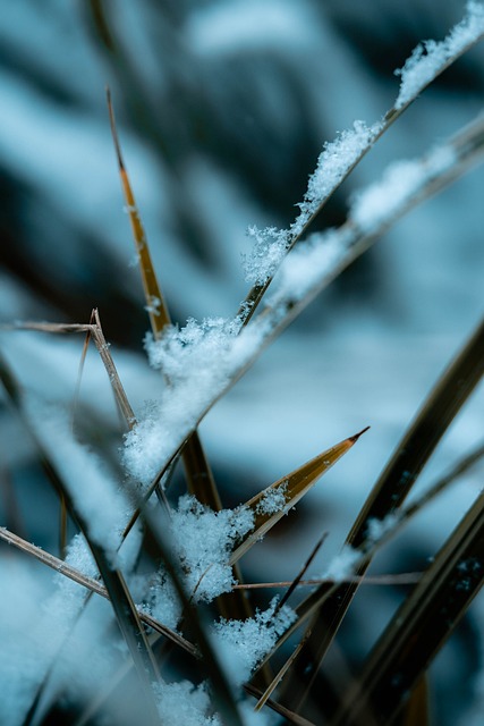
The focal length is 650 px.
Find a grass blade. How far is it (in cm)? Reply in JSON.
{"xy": [289, 492], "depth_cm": 13.6}
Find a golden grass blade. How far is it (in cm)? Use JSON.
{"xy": [141, 241], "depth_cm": 14.8}
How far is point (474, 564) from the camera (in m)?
0.115
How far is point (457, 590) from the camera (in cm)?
11.6
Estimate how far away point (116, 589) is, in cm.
11.7
